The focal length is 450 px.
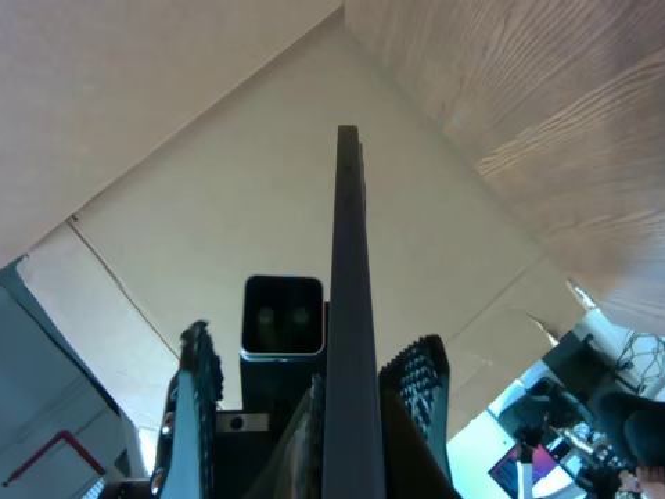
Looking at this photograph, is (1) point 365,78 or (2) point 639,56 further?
(1) point 365,78

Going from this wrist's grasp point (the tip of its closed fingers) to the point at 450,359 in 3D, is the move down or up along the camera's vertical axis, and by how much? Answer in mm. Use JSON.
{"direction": "down", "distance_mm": 181}

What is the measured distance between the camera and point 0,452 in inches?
130.56

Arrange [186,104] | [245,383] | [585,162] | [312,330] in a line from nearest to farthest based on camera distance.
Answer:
1. [245,383]
2. [312,330]
3. [585,162]
4. [186,104]

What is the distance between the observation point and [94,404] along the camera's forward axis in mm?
3378

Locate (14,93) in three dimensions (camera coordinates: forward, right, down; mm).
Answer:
(529, -355, -175)

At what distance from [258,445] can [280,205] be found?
70.0cm

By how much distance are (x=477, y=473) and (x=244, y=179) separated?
3336mm

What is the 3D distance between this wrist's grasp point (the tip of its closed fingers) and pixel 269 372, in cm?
11.9

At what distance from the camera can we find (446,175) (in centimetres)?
87.6

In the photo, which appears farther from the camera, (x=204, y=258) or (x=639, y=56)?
(x=204, y=258)

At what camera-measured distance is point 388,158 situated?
0.874 metres

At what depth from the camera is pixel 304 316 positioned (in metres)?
0.230

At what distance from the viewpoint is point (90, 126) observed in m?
0.669

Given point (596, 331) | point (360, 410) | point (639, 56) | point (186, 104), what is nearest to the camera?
point (360, 410)

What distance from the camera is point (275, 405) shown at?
206 millimetres

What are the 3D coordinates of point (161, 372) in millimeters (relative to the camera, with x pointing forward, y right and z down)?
(856, -314, 227)

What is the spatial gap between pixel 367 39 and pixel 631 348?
119.98 inches

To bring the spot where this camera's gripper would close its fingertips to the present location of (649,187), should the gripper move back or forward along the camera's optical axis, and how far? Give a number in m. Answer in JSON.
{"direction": "forward", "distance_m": 0.385}

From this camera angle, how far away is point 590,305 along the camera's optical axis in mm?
854

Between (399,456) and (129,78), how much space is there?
691mm

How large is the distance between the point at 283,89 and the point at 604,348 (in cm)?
316.8

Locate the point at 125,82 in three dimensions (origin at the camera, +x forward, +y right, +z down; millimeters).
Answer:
(635, -282, -229)

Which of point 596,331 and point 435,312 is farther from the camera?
point 596,331

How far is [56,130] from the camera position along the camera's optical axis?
0.629 metres

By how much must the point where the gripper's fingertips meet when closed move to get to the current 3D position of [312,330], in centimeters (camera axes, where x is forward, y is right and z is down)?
(13.5, -1.7, 0.7)

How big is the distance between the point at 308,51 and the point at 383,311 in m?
0.523
